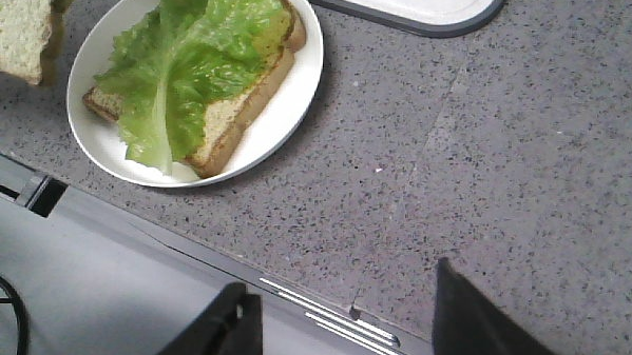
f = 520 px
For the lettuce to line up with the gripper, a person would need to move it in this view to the right.
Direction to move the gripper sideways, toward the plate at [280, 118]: left.
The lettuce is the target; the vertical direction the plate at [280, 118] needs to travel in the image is up.
